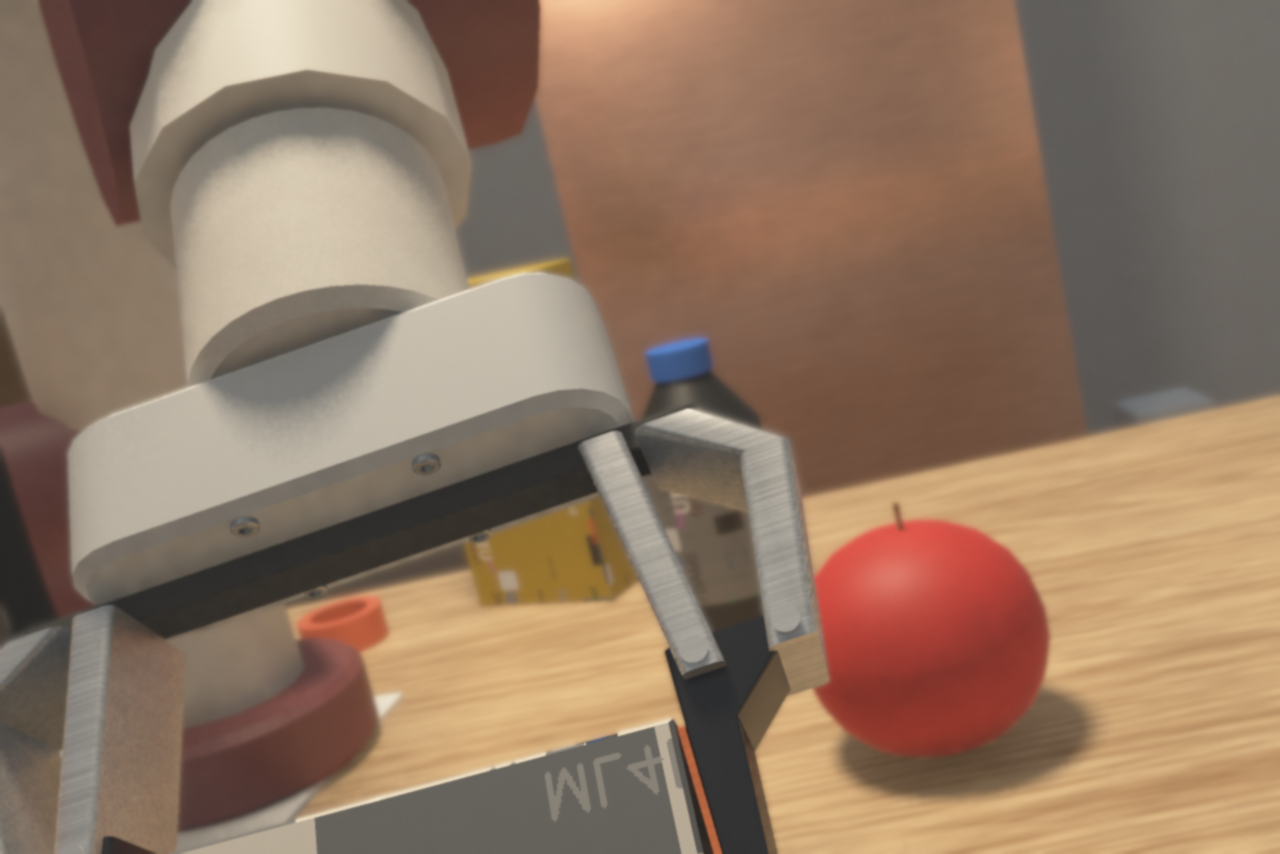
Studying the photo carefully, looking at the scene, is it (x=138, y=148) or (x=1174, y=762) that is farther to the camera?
(x=1174, y=762)

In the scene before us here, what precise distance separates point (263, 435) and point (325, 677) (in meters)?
0.348

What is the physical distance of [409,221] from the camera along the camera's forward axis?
0.837 feet

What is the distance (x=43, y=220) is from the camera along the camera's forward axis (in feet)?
1.572

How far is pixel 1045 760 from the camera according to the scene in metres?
0.427

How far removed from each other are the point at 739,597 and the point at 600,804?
0.409m

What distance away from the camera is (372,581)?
3.918 m

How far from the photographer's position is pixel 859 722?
42.8 centimetres

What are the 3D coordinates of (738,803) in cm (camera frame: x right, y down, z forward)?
(1.5, 5.6, 19.3)

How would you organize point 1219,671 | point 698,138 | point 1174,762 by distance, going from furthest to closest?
1. point 698,138
2. point 1219,671
3. point 1174,762

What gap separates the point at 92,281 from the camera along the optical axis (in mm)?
490

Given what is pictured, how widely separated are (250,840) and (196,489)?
62 mm

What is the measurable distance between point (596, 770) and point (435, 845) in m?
0.027

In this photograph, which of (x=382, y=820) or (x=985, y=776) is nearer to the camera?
(x=382, y=820)

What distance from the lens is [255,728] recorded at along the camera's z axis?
520 millimetres

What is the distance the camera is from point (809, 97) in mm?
1651

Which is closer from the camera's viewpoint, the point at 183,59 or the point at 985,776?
the point at 183,59

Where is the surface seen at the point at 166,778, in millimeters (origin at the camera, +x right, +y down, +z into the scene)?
(-85, 63, 235)

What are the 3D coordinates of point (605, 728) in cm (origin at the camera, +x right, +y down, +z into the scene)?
(-1.4, 12.3, 53.2)

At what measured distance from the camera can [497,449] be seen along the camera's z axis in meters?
0.232

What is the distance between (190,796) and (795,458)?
1.293m

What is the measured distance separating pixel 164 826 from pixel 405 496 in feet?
0.234

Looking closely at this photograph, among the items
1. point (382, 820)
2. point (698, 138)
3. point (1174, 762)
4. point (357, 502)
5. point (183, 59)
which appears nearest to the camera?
point (382, 820)
